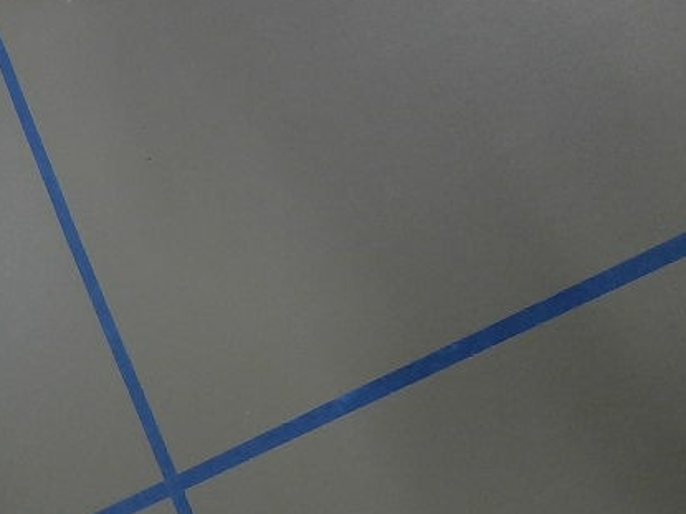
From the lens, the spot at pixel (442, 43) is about 40.5 cm away.
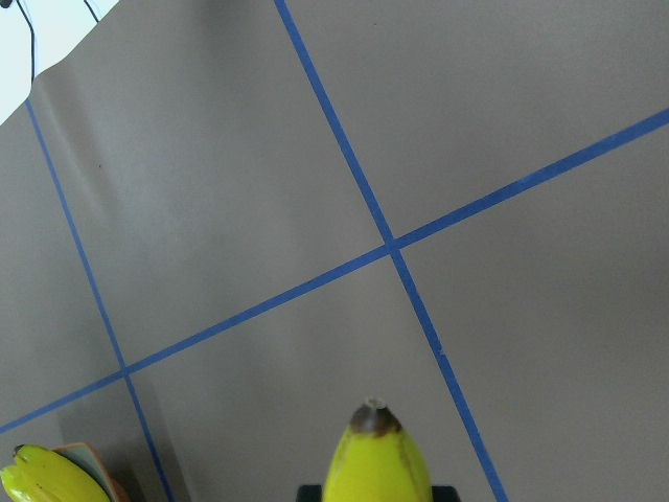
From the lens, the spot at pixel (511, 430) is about 40.3 cm away.
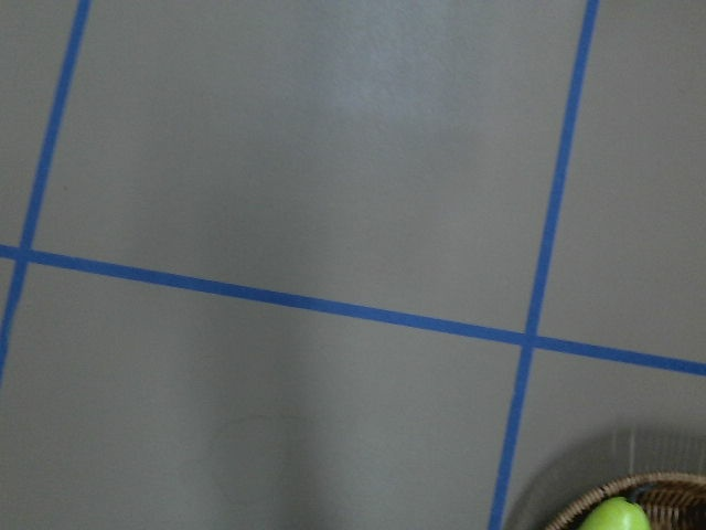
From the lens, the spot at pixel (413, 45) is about 38.7 cm away.
